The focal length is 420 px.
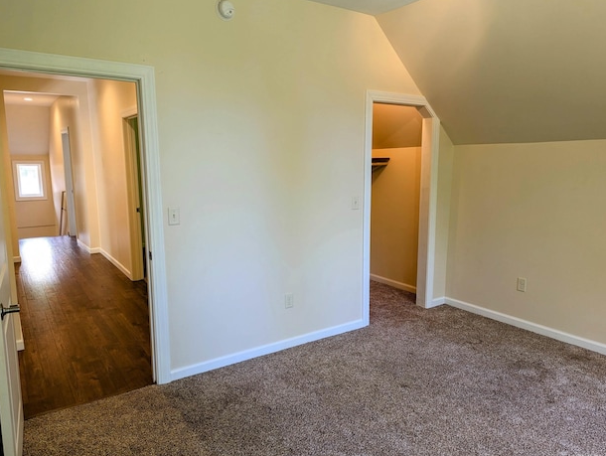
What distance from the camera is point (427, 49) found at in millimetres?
3427

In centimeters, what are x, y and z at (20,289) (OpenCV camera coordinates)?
(-335, 73, 506)

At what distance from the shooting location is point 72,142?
7554 mm

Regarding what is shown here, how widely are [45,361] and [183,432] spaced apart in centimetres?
164

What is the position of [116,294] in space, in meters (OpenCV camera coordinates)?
(-2.16, 0.77, 4.93)

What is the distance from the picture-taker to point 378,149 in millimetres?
5063

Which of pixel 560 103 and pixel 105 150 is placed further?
pixel 105 150

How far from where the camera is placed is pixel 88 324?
4.06m

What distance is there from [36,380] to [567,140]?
440cm

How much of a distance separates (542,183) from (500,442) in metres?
2.26

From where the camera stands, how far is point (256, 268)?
325cm

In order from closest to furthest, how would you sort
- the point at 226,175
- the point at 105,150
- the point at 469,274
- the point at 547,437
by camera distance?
the point at 547,437 < the point at 226,175 < the point at 469,274 < the point at 105,150

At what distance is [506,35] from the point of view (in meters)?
2.88

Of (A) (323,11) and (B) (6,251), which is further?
(A) (323,11)

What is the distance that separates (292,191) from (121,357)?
1.90 meters

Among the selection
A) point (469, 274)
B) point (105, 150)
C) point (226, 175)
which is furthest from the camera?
point (105, 150)

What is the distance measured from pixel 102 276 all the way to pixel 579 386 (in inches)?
211

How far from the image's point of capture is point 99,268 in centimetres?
606

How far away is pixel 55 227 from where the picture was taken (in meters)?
10.5

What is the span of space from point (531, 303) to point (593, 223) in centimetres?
88

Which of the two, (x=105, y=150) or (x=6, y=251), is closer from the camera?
(x=6, y=251)

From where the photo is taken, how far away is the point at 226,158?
2.99 metres

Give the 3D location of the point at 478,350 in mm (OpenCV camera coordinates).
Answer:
(1412, 984, 3388)
